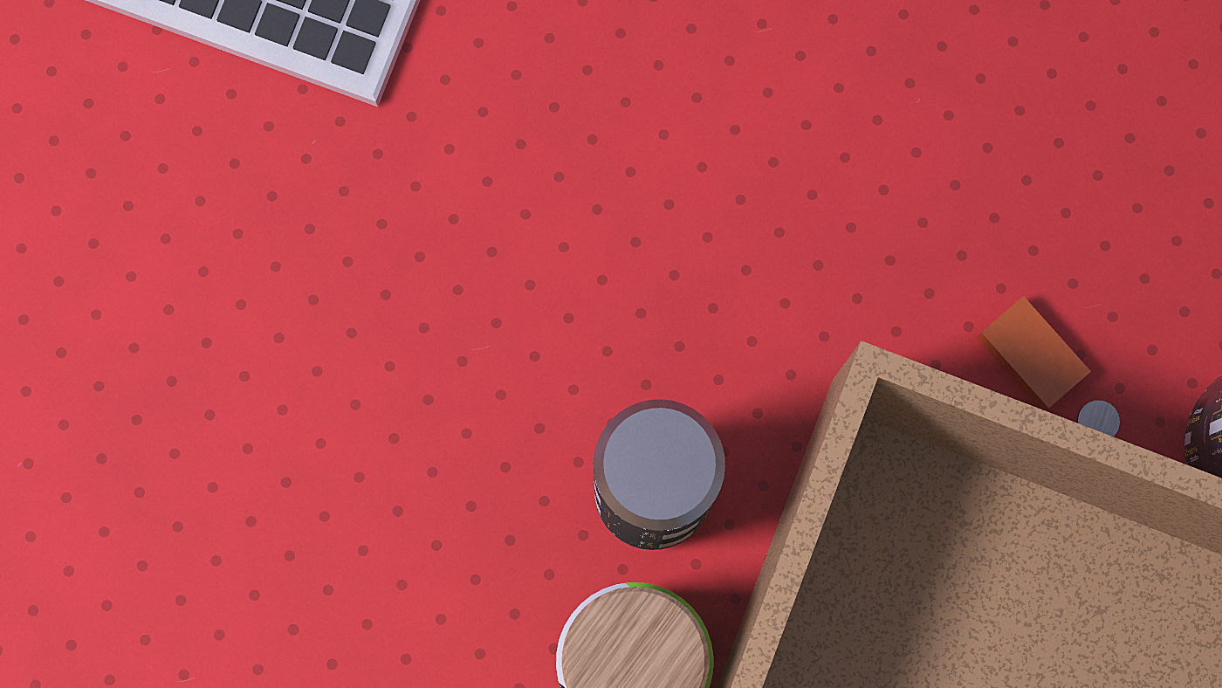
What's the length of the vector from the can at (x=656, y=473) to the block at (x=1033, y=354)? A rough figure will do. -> Close to 22 cm.
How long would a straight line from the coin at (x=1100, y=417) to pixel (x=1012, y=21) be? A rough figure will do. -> approx 19 cm
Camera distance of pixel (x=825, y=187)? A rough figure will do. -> Approximately 107 cm.
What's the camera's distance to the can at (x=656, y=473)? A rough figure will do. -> It's roughly 92 cm from the lens.
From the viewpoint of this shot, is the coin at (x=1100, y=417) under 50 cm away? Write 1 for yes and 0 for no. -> 0
